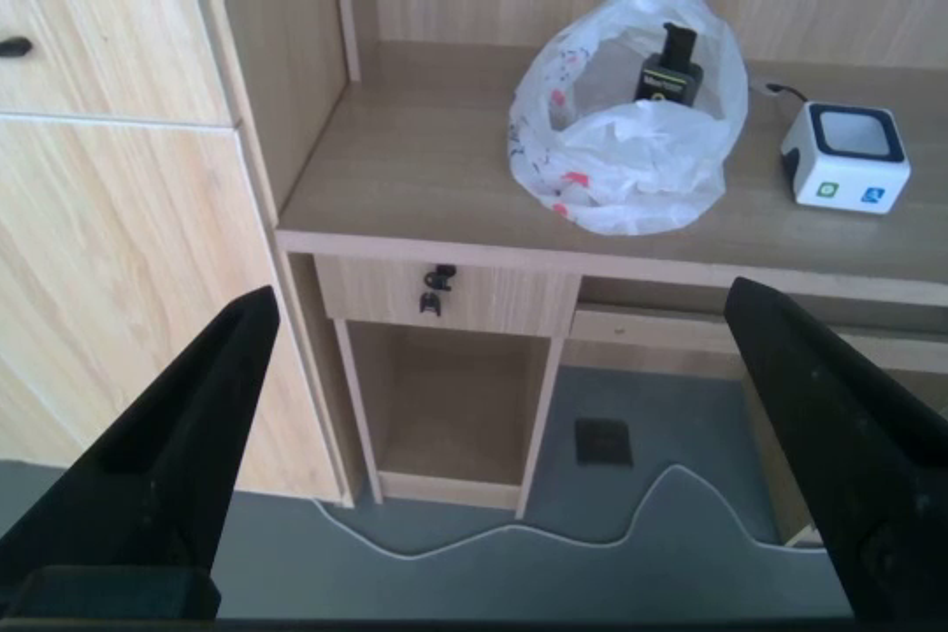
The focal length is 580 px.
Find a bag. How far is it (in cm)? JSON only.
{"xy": [615, 157], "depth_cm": 48.7}
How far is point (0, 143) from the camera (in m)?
0.500
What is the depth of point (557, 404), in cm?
113.6
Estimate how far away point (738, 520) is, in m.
1.005
